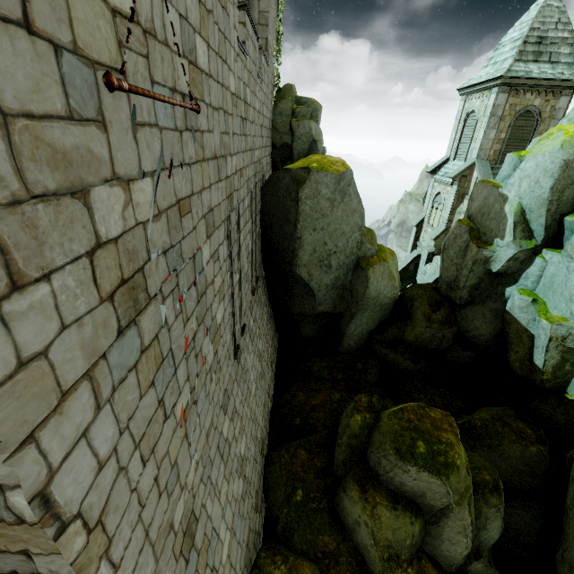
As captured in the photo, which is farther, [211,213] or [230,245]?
[230,245]

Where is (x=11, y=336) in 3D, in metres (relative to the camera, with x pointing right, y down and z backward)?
(-1.27, 0.23, -1.32)

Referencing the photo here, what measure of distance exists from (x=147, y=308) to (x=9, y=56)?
5.88ft

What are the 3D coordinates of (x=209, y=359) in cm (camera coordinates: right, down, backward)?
(-131, 121, -483)

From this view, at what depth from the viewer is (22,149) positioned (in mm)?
1325

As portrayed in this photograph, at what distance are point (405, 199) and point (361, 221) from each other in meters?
75.3

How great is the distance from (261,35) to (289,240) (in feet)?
24.7

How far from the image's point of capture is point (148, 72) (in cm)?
239

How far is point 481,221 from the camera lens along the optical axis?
11.8 m

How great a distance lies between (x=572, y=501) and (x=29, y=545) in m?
10.8

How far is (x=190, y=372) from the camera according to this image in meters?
3.90

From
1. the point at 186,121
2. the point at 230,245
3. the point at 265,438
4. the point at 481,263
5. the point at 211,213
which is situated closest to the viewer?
the point at 186,121

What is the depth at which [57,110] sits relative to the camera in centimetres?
150

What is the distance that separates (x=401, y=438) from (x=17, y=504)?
7607 millimetres

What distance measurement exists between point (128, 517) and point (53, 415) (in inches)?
60.9

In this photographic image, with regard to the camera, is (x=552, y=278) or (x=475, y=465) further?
(x=552, y=278)

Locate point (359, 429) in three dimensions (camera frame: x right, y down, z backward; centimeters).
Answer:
(211, 415, -838)

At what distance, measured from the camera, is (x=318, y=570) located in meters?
6.60

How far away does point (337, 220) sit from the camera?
10.4 metres

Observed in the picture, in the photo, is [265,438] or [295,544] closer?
[295,544]

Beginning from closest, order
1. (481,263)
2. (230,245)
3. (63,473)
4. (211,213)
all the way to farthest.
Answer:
1. (63,473)
2. (211,213)
3. (230,245)
4. (481,263)

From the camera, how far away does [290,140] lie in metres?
14.0

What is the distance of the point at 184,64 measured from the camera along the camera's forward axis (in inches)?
123
